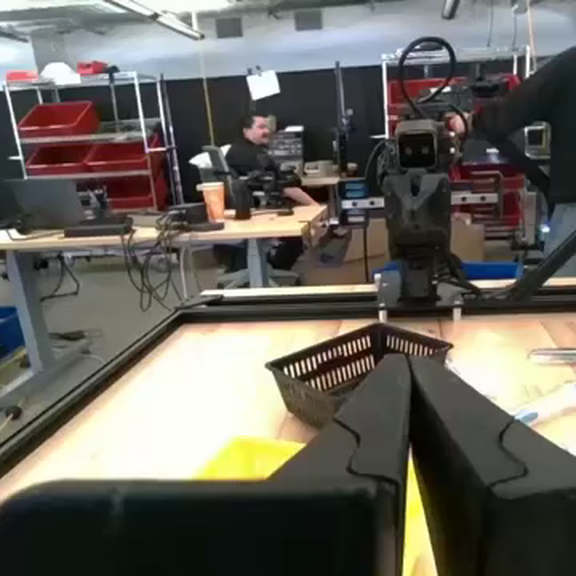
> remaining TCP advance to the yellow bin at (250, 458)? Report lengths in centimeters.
21.9 cm.
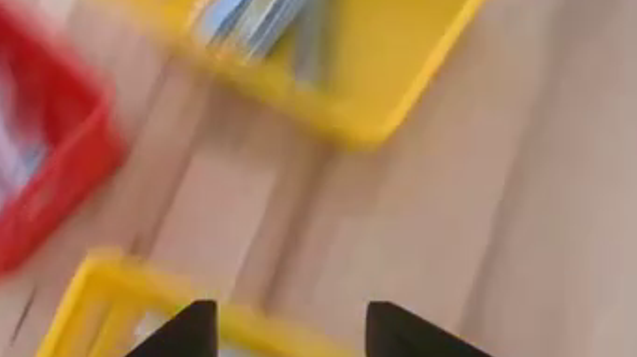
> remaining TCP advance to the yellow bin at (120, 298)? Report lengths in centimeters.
10.3 cm.
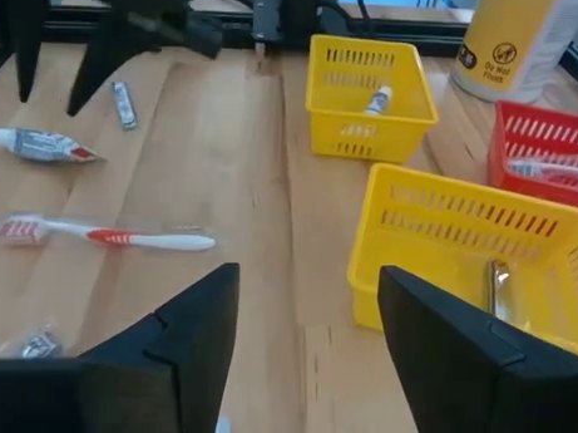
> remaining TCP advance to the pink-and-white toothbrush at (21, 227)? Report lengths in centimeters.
18.0 cm.
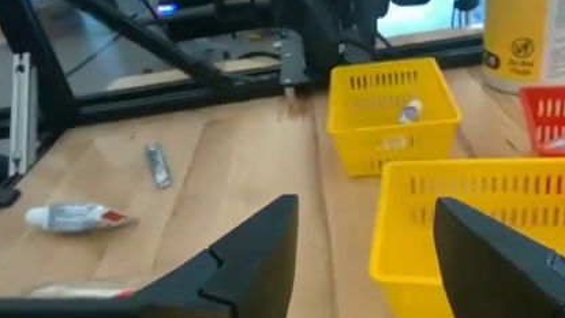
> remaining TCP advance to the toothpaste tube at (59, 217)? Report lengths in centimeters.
23.4 cm.
